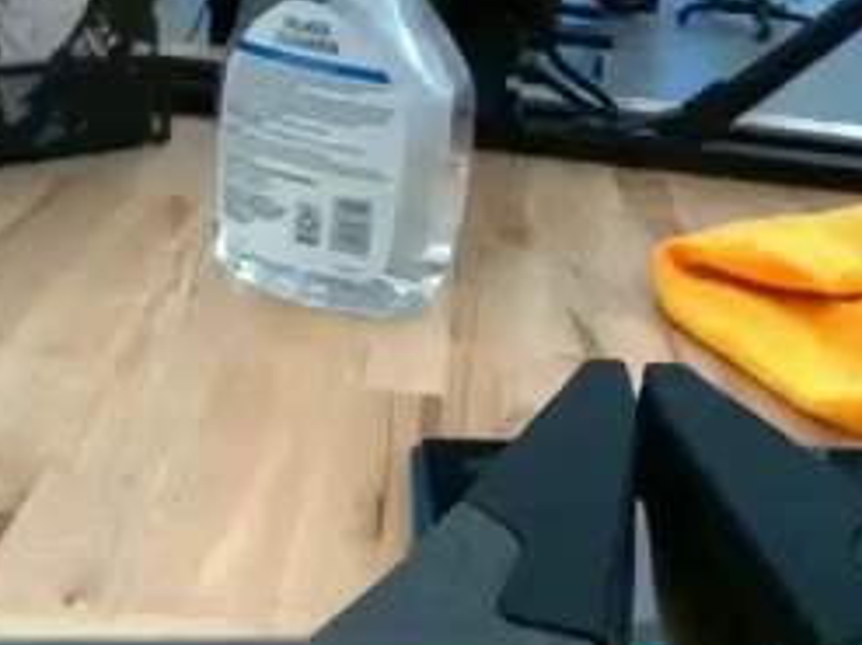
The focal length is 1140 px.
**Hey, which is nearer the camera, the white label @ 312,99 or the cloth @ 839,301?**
I'd say the white label.

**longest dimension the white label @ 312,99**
Maybe 11.4cm.

